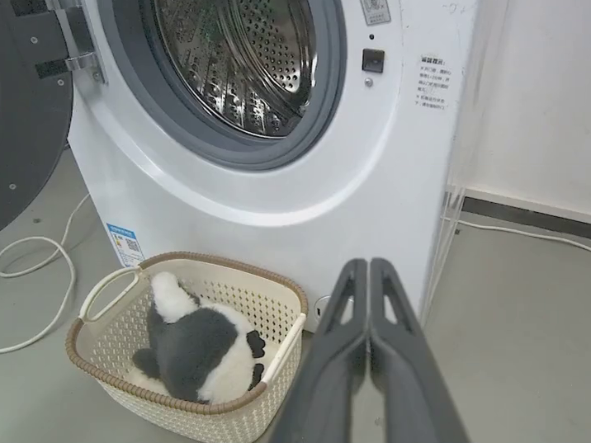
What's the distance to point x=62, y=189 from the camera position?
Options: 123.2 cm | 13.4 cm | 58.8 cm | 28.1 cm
123.2 cm
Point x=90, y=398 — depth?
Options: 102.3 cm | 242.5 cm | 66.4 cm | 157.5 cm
66.4 cm
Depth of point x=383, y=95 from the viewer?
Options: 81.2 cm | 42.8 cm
42.8 cm
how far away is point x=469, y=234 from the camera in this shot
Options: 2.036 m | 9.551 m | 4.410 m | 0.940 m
0.940 m
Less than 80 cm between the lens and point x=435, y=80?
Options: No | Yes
Yes
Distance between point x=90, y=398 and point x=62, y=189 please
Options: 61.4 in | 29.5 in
29.5 in
